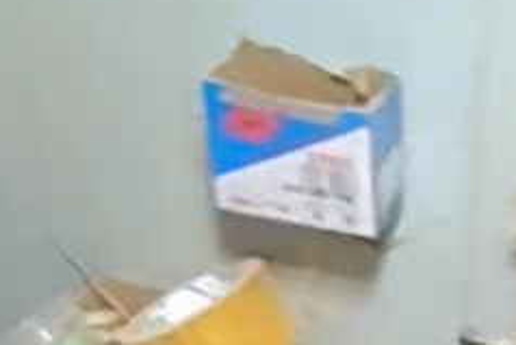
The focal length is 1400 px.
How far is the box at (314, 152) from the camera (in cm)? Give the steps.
Edges: (205, 140), (404, 140)
Actual size ~ 12.1 cm
Apparent size = 404 - 205 = 199 px
Depth = focal length * actual size / apparent size = 1400 * 12.1 / 199 = 85.1 cm
